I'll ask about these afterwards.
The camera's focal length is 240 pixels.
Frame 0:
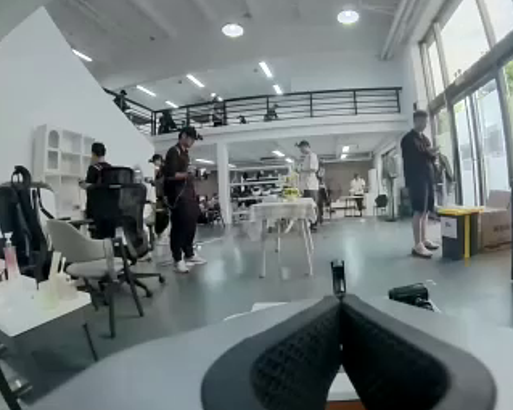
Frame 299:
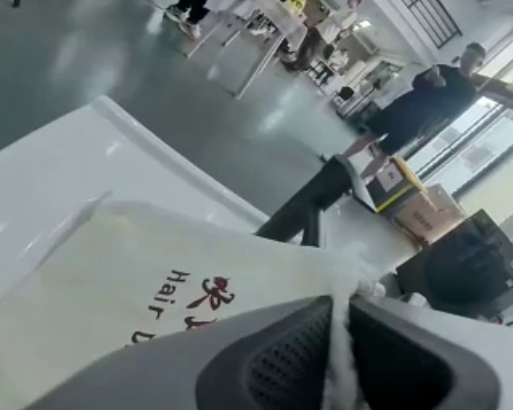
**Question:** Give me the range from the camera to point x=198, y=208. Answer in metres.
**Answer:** Around 0.33 meters

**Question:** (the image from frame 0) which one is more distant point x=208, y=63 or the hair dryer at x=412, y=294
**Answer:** Point x=208, y=63

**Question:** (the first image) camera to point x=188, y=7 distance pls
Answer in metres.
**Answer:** Around 5.41 meters

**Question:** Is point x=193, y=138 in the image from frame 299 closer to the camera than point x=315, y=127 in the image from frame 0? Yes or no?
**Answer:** Yes

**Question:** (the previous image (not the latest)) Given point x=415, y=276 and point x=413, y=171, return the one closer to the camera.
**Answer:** Point x=415, y=276

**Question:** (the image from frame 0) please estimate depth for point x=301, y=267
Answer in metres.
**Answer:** Around 2.61 meters

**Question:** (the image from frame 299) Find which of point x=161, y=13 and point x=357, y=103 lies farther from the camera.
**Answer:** Point x=357, y=103

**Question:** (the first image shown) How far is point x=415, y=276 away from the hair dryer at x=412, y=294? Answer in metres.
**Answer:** Around 1.63 meters

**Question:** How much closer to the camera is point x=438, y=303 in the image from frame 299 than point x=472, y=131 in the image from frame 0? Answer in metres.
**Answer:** 1.49 meters

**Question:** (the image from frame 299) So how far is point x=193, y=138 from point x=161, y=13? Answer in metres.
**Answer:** Around 1.64 meters

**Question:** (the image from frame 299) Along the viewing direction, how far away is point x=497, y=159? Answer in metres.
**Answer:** Around 2.00 meters

